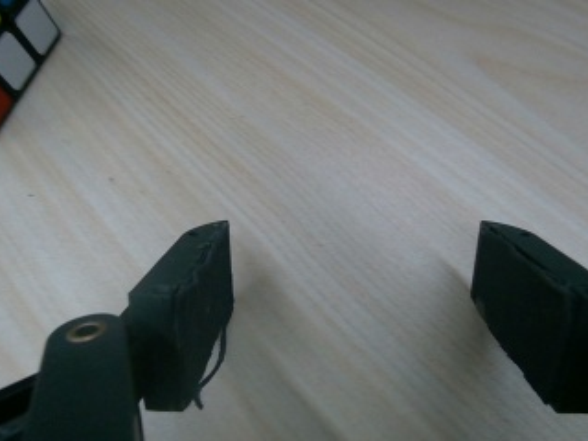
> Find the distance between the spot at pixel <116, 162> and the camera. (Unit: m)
About 0.133 meters
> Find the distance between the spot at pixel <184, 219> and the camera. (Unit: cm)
About 12.1 centimeters
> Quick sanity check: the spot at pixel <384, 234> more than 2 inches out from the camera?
Yes
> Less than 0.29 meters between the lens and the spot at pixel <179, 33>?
Yes
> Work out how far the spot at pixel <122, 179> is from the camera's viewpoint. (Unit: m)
About 0.130 meters
